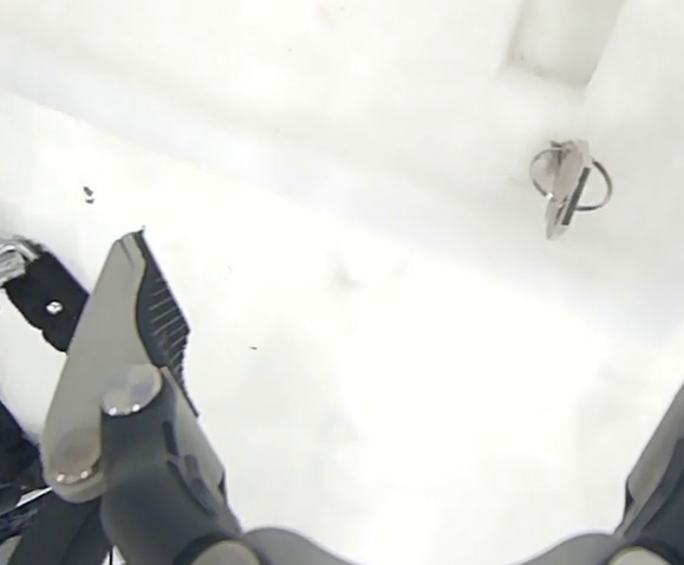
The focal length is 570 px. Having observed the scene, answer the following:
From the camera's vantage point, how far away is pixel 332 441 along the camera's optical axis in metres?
0.33

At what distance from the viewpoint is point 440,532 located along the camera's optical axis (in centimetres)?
33.9

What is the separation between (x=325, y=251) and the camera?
9.67 inches

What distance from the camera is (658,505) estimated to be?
67mm

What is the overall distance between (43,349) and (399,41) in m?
0.33

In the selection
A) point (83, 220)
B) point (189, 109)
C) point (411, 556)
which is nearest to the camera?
point (189, 109)

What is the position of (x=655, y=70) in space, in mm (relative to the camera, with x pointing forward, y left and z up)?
(121, -75, 51)

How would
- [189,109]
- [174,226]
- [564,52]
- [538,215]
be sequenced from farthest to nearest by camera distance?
1. [174,226]
2. [189,109]
3. [538,215]
4. [564,52]

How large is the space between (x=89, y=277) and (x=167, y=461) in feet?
0.88

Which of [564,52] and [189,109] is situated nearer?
[564,52]

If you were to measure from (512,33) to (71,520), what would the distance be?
0.432ft

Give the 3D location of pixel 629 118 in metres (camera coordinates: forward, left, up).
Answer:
(0.131, -0.072, 0.041)

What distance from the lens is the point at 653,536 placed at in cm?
6.3

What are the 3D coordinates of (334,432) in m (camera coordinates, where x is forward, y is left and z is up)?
(0.319, 0.004, -0.078)

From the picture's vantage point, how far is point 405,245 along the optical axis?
225mm

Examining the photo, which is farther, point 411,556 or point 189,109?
point 411,556

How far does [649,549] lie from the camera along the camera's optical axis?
60 millimetres

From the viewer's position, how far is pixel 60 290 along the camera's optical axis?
32.5cm

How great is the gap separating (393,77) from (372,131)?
0.060 feet

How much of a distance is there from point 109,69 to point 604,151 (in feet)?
0.51

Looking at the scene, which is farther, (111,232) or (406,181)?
(111,232)

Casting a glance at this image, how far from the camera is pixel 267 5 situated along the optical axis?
15.6 centimetres

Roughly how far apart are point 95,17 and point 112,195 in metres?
0.11
